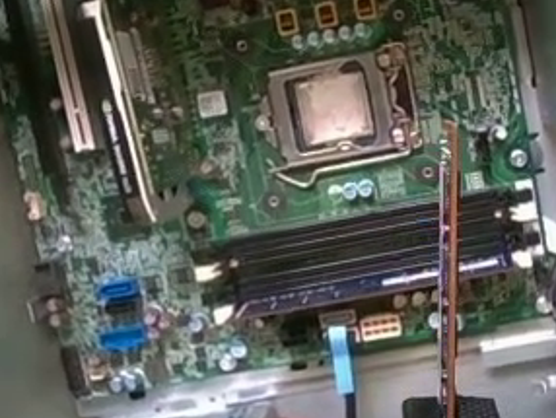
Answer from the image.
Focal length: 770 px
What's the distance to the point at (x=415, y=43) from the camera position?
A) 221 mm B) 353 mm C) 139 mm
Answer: B)
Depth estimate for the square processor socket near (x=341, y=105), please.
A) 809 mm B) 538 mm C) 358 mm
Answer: C)
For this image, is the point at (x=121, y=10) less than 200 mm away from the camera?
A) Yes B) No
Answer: B)
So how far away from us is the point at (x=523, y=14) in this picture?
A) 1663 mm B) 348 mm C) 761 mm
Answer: B)
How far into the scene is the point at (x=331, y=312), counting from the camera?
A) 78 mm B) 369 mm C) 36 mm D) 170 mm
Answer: B)
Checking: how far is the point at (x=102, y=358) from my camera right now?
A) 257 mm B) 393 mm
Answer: B)
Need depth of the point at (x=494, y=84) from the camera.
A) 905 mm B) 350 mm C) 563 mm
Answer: B)
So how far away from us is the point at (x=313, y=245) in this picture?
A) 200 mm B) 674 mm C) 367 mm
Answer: C)
